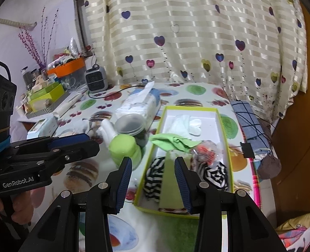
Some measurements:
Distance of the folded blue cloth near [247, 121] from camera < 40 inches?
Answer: Yes
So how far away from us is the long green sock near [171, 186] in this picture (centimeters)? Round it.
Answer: Roughly 18 centimeters.
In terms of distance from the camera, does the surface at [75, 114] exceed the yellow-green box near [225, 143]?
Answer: Yes
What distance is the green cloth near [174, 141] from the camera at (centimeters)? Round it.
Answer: 23 centimeters.
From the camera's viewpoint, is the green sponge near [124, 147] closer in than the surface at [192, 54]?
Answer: Yes
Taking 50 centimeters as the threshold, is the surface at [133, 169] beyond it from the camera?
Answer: No
